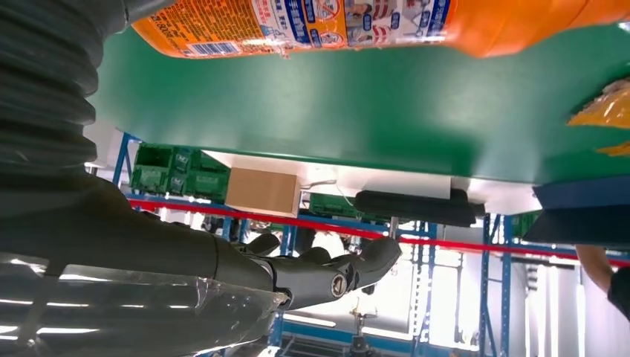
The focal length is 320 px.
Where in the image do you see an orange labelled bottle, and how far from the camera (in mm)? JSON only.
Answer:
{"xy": [372, 22], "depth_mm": 176}

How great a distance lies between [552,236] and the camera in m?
0.58

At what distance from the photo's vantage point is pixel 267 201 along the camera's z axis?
97.1cm

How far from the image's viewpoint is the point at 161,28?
0.19m

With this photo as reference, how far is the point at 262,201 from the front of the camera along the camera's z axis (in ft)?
3.19

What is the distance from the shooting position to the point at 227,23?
180 mm
